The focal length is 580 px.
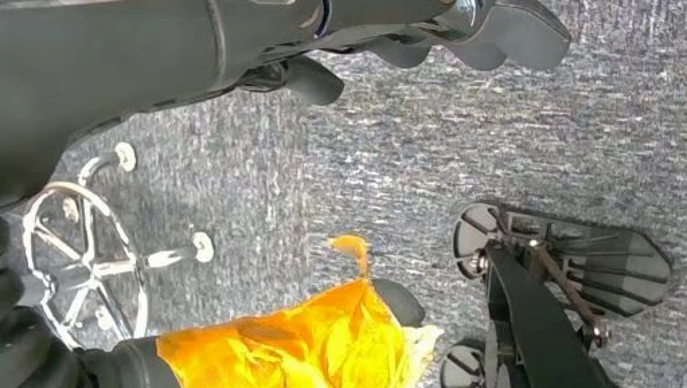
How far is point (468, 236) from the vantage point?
688 millimetres

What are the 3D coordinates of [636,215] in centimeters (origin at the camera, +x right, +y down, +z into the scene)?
(31.2, 2.2, 58.4)

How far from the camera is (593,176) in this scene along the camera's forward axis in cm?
60.3

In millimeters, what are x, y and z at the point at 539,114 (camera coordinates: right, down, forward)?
(217, -88, 624)

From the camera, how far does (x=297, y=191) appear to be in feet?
2.746

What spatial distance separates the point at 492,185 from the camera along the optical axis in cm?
66.9

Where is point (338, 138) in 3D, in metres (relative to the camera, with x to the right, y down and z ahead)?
(-0.005, -0.073, 0.782)

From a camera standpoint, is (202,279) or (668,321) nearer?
(668,321)

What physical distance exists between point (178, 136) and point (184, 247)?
18.3 centimetres

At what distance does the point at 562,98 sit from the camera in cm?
60.7

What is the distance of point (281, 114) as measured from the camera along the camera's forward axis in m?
0.829

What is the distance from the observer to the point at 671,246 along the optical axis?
0.569 m

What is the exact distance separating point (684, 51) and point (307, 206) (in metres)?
0.509

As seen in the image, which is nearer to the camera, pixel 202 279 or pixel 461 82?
pixel 461 82

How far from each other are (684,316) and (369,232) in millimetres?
396

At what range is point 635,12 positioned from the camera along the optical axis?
0.553 meters

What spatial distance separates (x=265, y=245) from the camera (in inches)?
34.94

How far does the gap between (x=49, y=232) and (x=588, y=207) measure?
37.97 inches

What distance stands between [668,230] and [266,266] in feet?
1.848

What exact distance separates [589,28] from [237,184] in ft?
1.786
